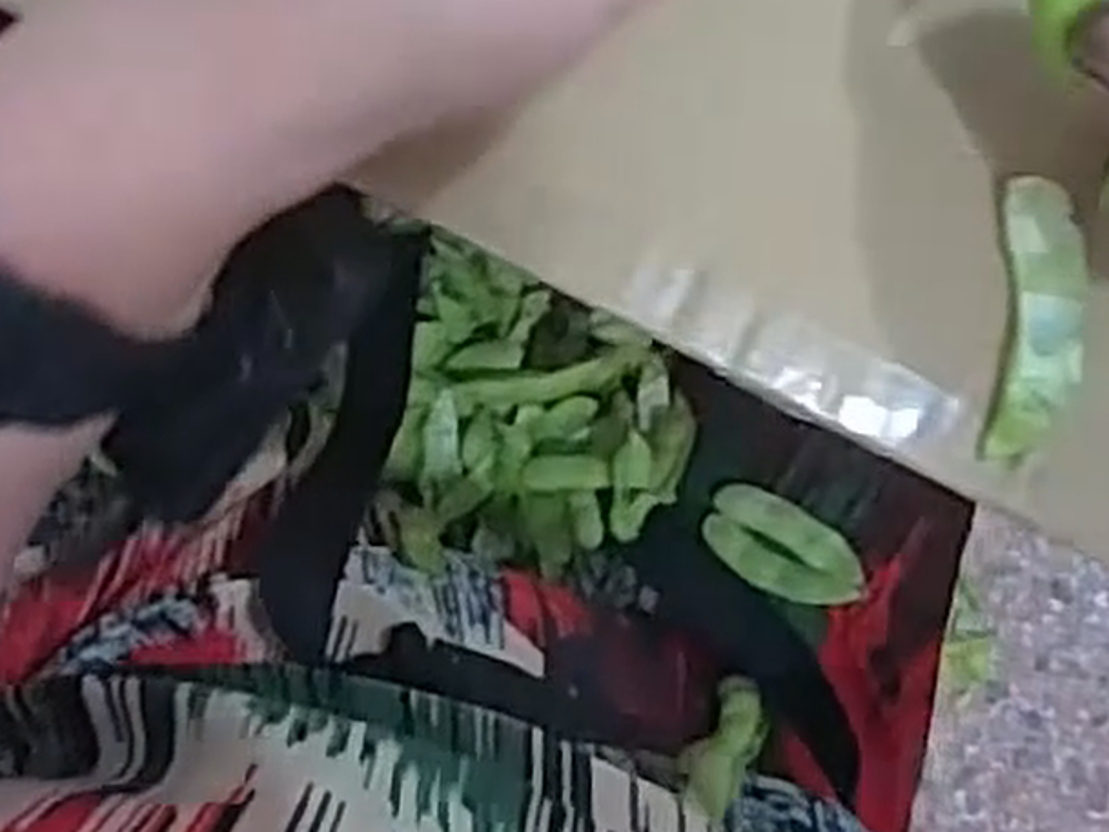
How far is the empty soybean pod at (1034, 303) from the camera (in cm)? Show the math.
Edges: (1043, 177), (1017, 467)
True size ≈ 6.2 cm
Size in the image = √((1043 − 1017)² + (467 − 177)²) = 291 px
Focal length ≈ 1460 px
Depth = focal length × true size ÷ size in the image = 1460 × 6.2 ÷ 291 = 31.1 cm
